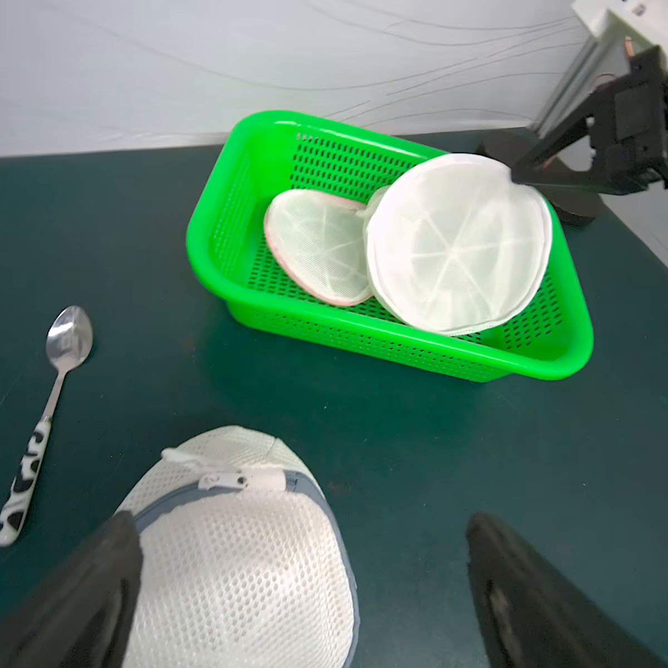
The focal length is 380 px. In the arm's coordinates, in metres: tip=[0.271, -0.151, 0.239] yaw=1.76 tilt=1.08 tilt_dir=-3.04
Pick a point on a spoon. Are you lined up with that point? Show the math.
Spoon: pixel (68, 342)
Where the gripper would land if lowered straight down: (266, 568)
Offset right in the picture ≈ -0.176 m
Offset up in the picture ≈ 0.162 m
Picture right, in the arm's axes = (cos(yaw), sin(yaw)) = (cos(1.76), sin(1.76)) = (-0.188, 0.982)
Picture up, in the arm's axes = (-sin(yaw), cos(yaw)) = (-0.982, -0.188)
Move = offset right × picture right + offset up × picture up = -0.176 × (-0.188, 0.982) + 0.162 × (-0.982, -0.188) = (-0.126, -0.203) m
Goal = tip + move = (0.271, -0.151) + (-0.126, -0.203) = (0.145, -0.354) m
Distance to move = √((-0.126)² + (-0.203)²) = 0.239 m
Lined up (within 0.02 m)? 0.239 ≥ 0.02, so no
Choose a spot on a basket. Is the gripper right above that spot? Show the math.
Basket: pixel (284, 149)
Where the gripper would land if lowered straight down: (266, 568)
Offset right in the picture ≈ 0.000 m
Offset up in the picture ≈ 0.386 m
Picture right, in the arm's axes = (cos(yaw), sin(yaw)) = (cos(1.76), sin(1.76)) = (-0.188, 0.982)
Picture up, in the arm's axes = (-sin(yaw), cos(yaw)) = (-0.982, -0.188)
Move = offset right × picture right + offset up × picture up = 0.000 × (-0.188, 0.982) + 0.386 × (-0.982, -0.188) = (-0.379, -0.073) m
Goal = tip + move = (0.271, -0.151) + (-0.379, -0.073) = (-0.108, -0.224) m
Distance to move = √((-0.379)² + (-0.073)²) = 0.386 m
Lined up (within 0.02 m)? 0.386 ≥ 0.02, so no
